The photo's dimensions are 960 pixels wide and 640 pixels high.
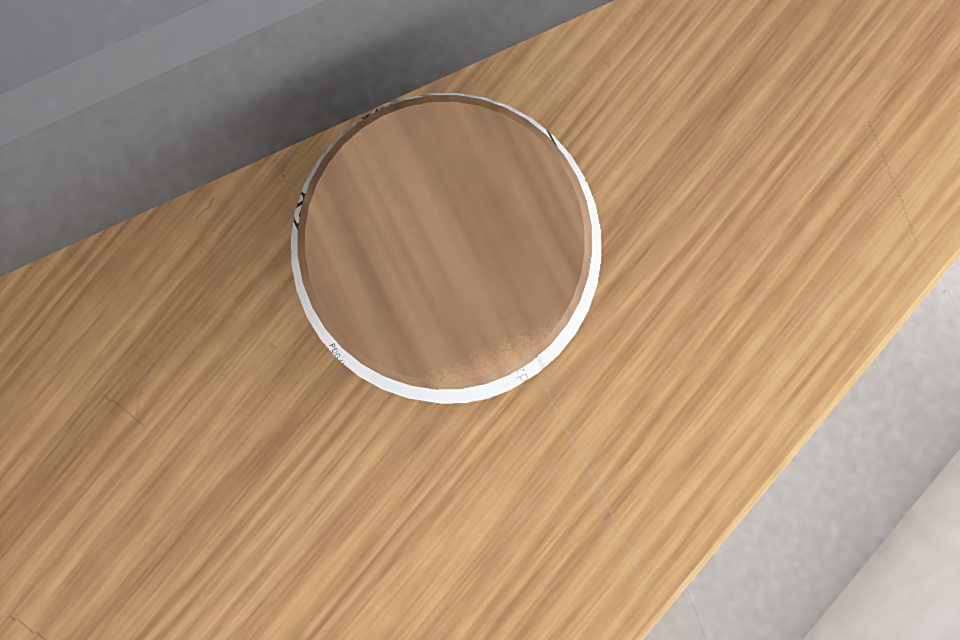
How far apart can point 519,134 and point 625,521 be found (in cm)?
15.1

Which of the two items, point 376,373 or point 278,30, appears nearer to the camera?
point 278,30

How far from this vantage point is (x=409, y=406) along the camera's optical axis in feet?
2.037

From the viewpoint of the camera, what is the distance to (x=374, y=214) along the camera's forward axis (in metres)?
0.514

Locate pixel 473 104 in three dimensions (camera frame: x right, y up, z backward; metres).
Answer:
(-0.002, 0.052, -0.515)

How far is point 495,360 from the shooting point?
1.681 feet

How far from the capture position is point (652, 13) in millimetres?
626

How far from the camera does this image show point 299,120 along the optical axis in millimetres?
587

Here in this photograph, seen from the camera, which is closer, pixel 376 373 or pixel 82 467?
pixel 376 373

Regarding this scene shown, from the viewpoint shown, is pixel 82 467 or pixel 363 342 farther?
pixel 82 467

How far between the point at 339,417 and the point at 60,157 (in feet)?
0.508

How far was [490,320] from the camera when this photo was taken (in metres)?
0.513

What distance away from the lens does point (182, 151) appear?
0.554 meters

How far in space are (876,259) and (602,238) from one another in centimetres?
8.0

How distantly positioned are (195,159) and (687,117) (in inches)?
5.80

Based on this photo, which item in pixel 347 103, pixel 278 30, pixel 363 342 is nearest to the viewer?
pixel 278 30

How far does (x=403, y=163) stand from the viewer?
51.4cm

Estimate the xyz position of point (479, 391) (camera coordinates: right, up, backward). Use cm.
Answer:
(0.0, -1.8, -53.0)

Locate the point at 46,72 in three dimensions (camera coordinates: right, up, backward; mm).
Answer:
(-126, 72, -621)

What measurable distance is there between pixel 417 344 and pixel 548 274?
3.6 centimetres

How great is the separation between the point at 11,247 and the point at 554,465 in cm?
16.7

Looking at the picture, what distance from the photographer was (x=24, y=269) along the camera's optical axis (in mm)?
622

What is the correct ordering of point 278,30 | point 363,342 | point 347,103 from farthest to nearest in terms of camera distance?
point 347,103, point 363,342, point 278,30
